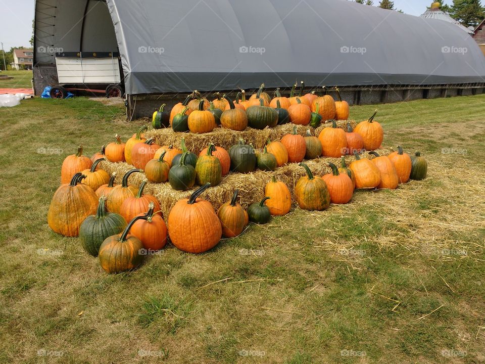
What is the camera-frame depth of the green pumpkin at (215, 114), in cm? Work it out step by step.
Edge pixels: (210, 102), (220, 123)
Physical span parallel to the image plane ≈ 36.7 cm
Span in pixels = √((220 − 210)² + (123 − 102)²) = 23 px
Focal length ≈ 340 px
Depth = focal length × physical span ÷ span in pixels = 340 × 36.7 ÷ 23 = 542.5 cm
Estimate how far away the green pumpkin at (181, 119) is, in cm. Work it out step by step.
Edge pixels: (186, 107), (185, 131)
Physical span parallel to the image plane ≈ 36.7 cm
Span in pixels = √((186 − 185)² + (131 − 107)²) = 24 px
Depth = focal length × physical span ÷ span in pixels = 340 × 36.7 ÷ 24 = 519.9 cm
